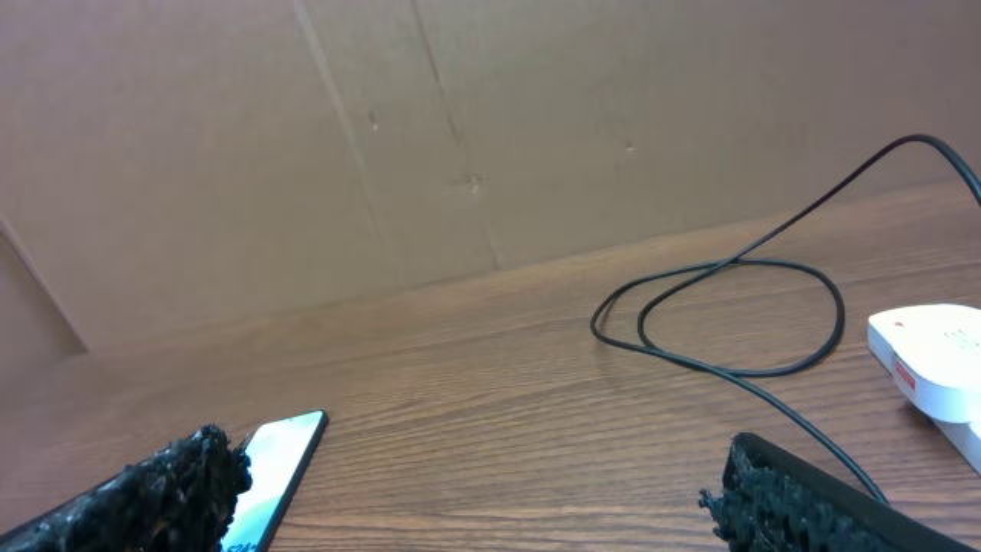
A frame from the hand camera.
Align with the phone at (284, 442): left or right?
=> Left.
The white adapter at (925, 338) — left of the gripper or not?
=> Nope.
Compute the distance along the gripper's forward axis from the finger tips to the white adapter at (925, 338). Give it in mm.
=> 174 millimeters.
If the hand keeps moving straight where it points, how far until the fingertips are level with the phone at (284, 442) in mm?
=> 269 millimeters.
